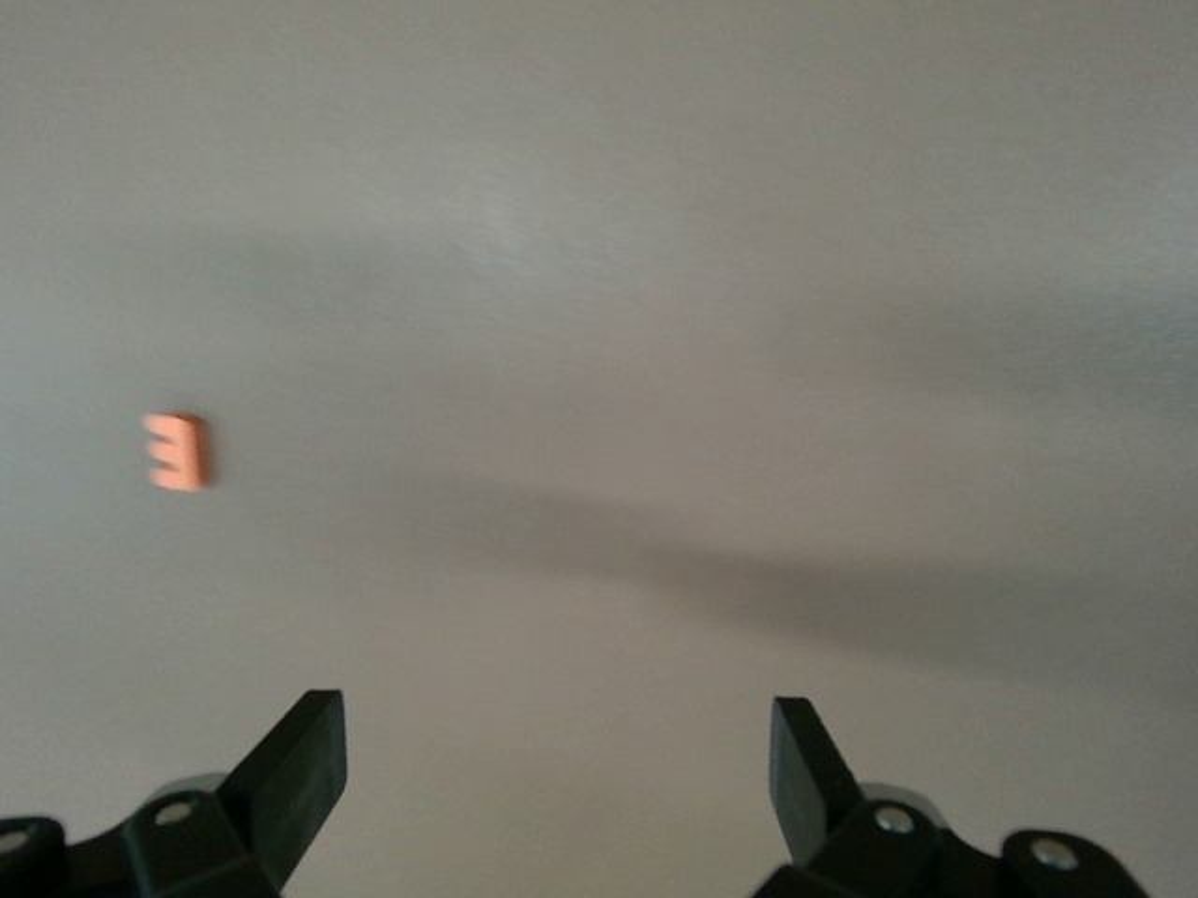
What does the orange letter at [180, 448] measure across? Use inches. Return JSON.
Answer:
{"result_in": 0.9}
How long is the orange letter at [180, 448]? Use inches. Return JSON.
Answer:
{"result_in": 1.3}
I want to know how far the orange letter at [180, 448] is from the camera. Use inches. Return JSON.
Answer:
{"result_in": 11.9}
